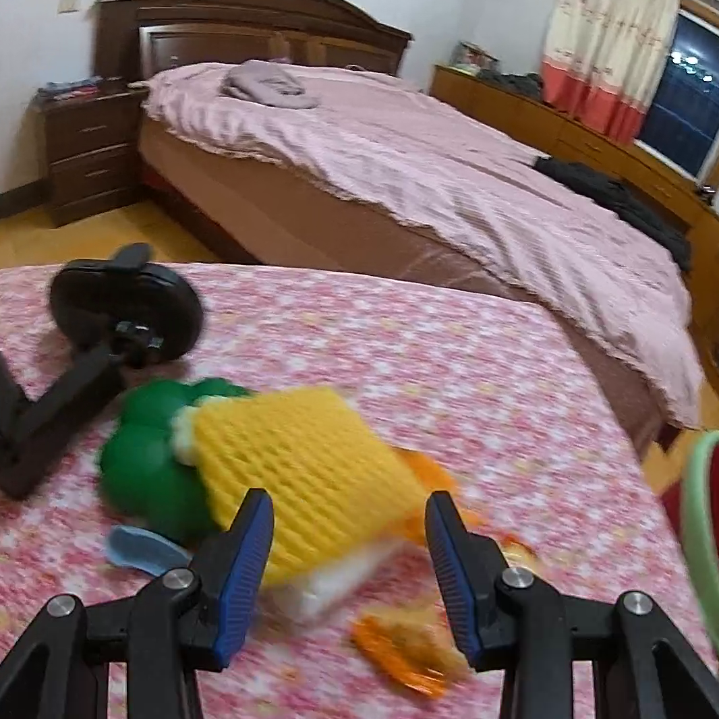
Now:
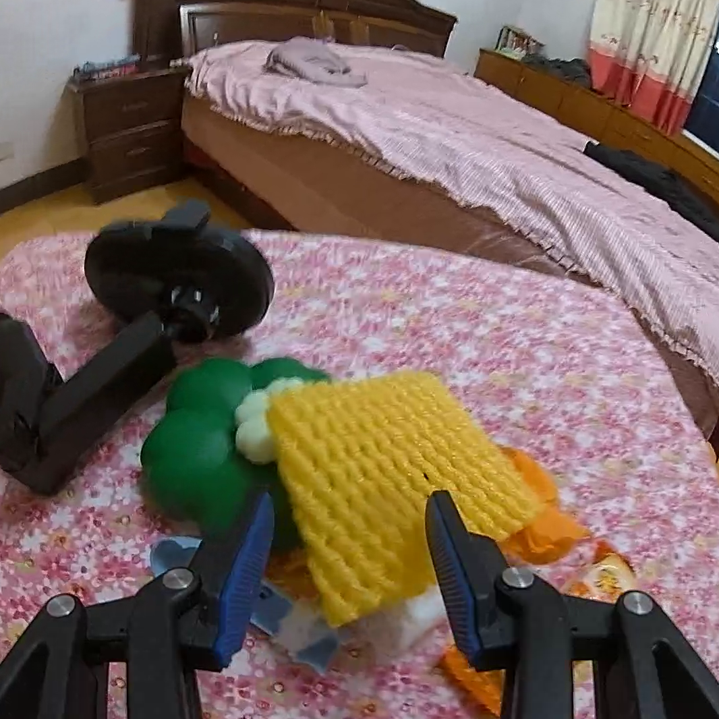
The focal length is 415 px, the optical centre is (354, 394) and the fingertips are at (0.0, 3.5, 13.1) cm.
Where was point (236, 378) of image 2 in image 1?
[174, 396]
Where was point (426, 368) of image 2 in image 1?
[343, 383]
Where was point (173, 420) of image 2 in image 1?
[123, 433]
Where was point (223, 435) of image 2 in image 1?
[162, 444]
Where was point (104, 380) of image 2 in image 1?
[66, 400]
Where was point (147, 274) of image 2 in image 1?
[99, 308]
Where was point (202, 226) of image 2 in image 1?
[143, 267]
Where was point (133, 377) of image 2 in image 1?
[89, 397]
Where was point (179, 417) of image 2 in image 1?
[127, 430]
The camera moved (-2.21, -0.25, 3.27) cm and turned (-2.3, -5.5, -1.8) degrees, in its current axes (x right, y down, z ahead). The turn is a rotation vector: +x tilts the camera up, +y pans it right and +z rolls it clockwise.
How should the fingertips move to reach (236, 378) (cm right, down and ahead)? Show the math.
In image 1: (174, 396)
Lens distortion: too large to triangulate
Estimated depth ≈ 18.0 cm
Right of the camera = (x − centre x) × depth / focal length = (236 − 354) × 18.0 / 415 = -5.1 cm
Down from the camera = (y − centre y) × depth / focal length = (378 − 394) × 18.0 / 415 = -0.7 cm
From the fingertips = (right, down, depth) − fingertips = (-5.1, -0.7, 18.0) − (0.0, 3.5, 13.1) = (-5.1, -4.2, 4.9) cm
Between the fingers? no
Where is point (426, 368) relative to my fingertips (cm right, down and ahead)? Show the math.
In image 1: (343, 383)
Lens distortion: small
Without the rotation = (343, 383) rotated by (2.3, 5.5, 1.8) degrees = (384, 367)
Shift in x = 384 − 426 = -42 px
Pixels from centre = 384 − 354 = 30 px
Depth = (focal length × move right − pixels from centre × move ahead) / shift = (415 × (-2.21) − 30 × 3.27) / (-42) = (-917.15 − 98.1) / (-42) = -1015.25 / (-42) = 24.2 cm
Right of the camera = (x − centre x) × depth / focal length = (426 − 354) × 24.2 / 415 = 4.2 cm
Down from the camera = (y − centre y) × depth / focal length = (368 − 394) × 24.2 / 415 = -1.5 cm
From the fingertips = (right, down, depth) − fingertips = (4.2, -1.5, 24.2) − (0.0, 3.5, 13.1) = (4.2, -5.0, 11.1) cm
Between the fingers? no
